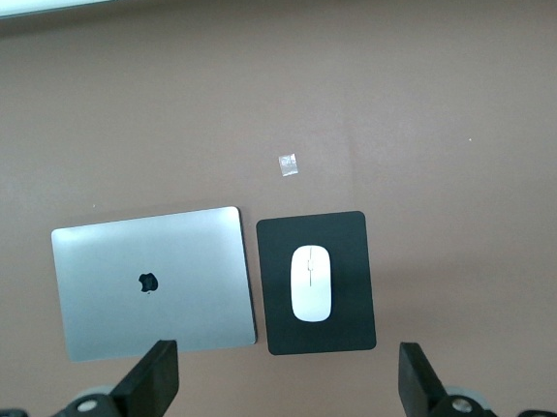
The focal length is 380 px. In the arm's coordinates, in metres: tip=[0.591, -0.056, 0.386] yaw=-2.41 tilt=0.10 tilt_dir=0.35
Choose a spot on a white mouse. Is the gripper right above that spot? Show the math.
White mouse: pixel (312, 282)
Where the gripper would land: (332, 238)
Offset right in the image ~ -0.027 m
Offset up in the image ~ -0.060 m
Image right, in the arm's axes = (cos(yaw), sin(yaw)) = (cos(-2.41), sin(-2.41)) = (-0.744, -0.668)
Image up, in the arm's axes = (-sin(yaw), cos(yaw)) = (0.668, -0.744)
Move = offset right * image right + offset up * image up = -0.027 * (-0.744, -0.668) + (-0.060) * (0.668, -0.744) = (-0.020, 0.063) m
Goal = tip + move = (0.591, -0.056) + (-0.020, 0.063) = (0.571, 0.007) m
Distance to move = sqrt((-0.020)**2 + 0.063**2) = 0.066 m
Lined up (within 0.02 m)? 0.066 >= 0.02, so no
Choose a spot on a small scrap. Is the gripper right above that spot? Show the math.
Small scrap: pixel (288, 165)
Where the gripper would land: (332, 238)
Offset right in the image ~ -0.063 m
Offset up in the image ~ 0.108 m
Image right, in the arm's axes = (cos(yaw), sin(yaw)) = (cos(-2.41), sin(-2.41)) = (-0.744, -0.668)
Image up, in the arm's axes = (-sin(yaw), cos(yaw)) = (0.668, -0.744)
Move = offset right * image right + offset up * image up = -0.063 * (-0.744, -0.668) + 0.108 * (0.668, -0.744) = (0.119, -0.038) m
Goal = tip + move = (0.591, -0.056) + (0.119, -0.038) = (0.710, -0.094) m
Distance to move = sqrt(0.119**2 + (-0.038)**2) = 0.125 m
Lined up (within 0.02 m)? 0.125 >= 0.02, so no
